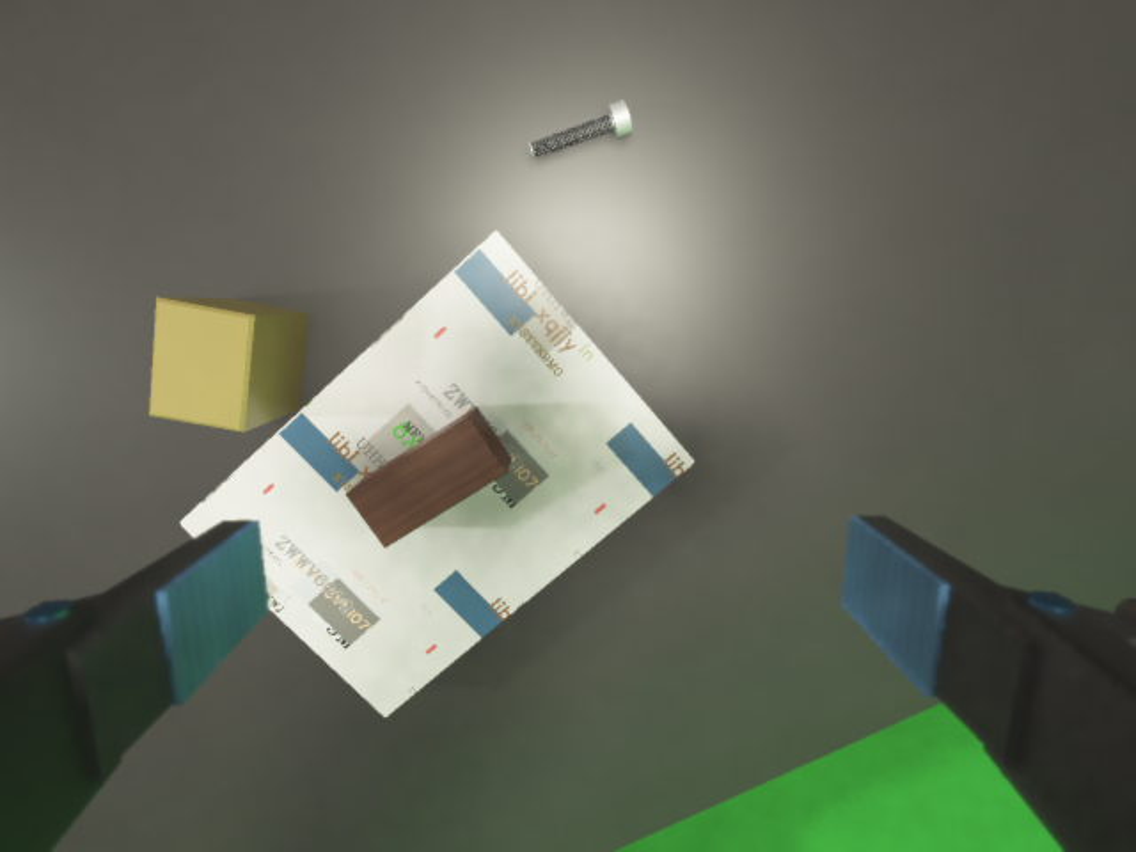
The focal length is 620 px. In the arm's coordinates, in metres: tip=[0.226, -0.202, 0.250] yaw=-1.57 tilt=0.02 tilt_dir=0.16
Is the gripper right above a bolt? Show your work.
Bolt: at (588, 130)
Spot straight below the gripper: (557, 404)
Gap right in the image ≈ 0.015 m
Gap up in the image ≈ 0.123 m
Image right, in the arm's axes = (cos(yaw), sin(yaw)) = (cos(-1.57), sin(-1.57)) = (0.001, -1.000)
Image up, in the arm's axes = (-sin(yaw), cos(yaw)) = (1.000, 0.001)
Move = gap right × image right + gap up × image up = 0.015 × (0.001, -1.000) + 0.123 × (1.000, 0.001) = (0.123, -0.015) m
New position = tip + move = (0.226, -0.202) + (0.123, -0.015) = (0.349, -0.217) m
Length of the move = √(0.123² + (-0.015)²) = 0.124 m
Lined up (within 0.02 m)? 0.124 ≥ 0.02, so no
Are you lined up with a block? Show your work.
Block: at (430, 478)
Spot straight below the gripper: (557, 404)
Gap right in the image ≈ -0.054 m
Gap up in the image ≈ -0.028 m
Image right, in the arm's axes = (cos(yaw), sin(yaw)) = (cos(-1.57), sin(-1.57)) = (0.001, -1.000)
Image up, in the arm's axes = (-sin(yaw), cos(yaw)) = (1.000, 0.001)
Move = gap right × image right + gap up × image up = -0.054 × (0.001, -1.000) + (-0.028) × (1.000, 0.001) = (-0.028, 0.054) m
New position = tip + move = (0.226, -0.202) + (-0.028, 0.054) = (0.198, -0.148) m
Length of the move = √((-0.028)² + 0.054²) = 0.061 m
Lined up (within 0.02 m)? 0.061 ≥ 0.02, so no
